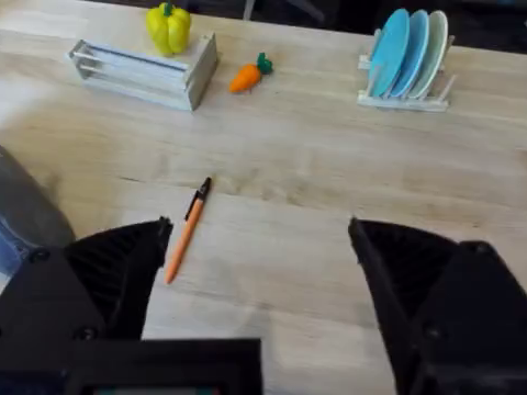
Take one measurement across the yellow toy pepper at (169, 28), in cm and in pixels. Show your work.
Actual size ≈ 5.6 cm
Edge pixels: (152, 37), (190, 18)
Apparent size = √((190 − 152)² + (37 − 18)²) = 42 px
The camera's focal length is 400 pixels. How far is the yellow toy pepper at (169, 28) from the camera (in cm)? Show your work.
Distance = focal length × actual size / apparent size = 400 × 5.6 / 42 = 53.3 cm
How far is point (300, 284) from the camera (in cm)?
48.5
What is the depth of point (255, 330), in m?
0.464
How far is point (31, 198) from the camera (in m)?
0.489
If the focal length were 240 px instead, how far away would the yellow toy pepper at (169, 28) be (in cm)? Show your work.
Distance = focal length × actual size / apparent size = 240 × 5.6 / 42 = 32.0 cm
